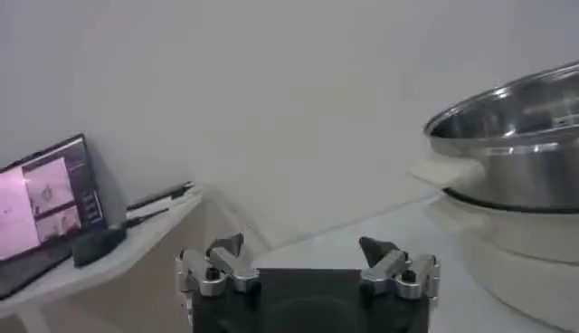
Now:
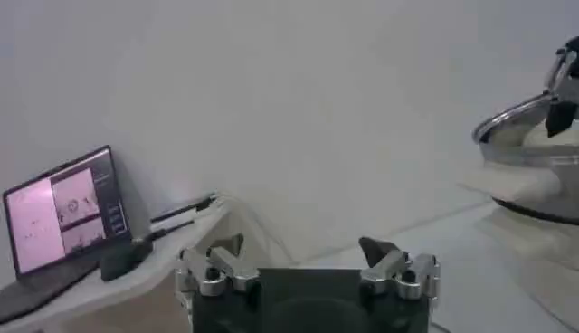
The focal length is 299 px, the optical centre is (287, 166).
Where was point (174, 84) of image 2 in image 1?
[147, 73]
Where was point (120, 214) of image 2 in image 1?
[95, 202]
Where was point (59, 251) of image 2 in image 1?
[33, 239]
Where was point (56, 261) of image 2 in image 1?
[30, 249]
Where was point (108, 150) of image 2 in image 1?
[81, 139]
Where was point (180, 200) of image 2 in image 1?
[155, 188]
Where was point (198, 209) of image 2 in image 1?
[174, 197]
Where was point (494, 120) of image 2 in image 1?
[445, 114]
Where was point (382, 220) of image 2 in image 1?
[352, 207]
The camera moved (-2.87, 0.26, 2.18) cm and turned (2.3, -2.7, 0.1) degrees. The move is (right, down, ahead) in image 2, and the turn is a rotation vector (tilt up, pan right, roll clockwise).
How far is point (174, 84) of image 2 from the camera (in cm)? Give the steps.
In image 1: (147, 73)
Lens distortion: small
Corrected for the turn = (147, 73) rotated by (-2.3, 2.7, -0.1) degrees = (165, 88)
Shift in x = 165 − 174 = -9 px, too small to triangulate
Depth ≈ 71.9 cm
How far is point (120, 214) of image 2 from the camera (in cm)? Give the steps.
In image 1: (95, 202)
Lens distortion: small
Corrected for the turn = (95, 202) rotated by (-2.3, 2.7, -0.1) degrees = (113, 213)
Shift in x = 113 − 120 = -7 px, too small to triangulate
Depth ≈ 74.4 cm
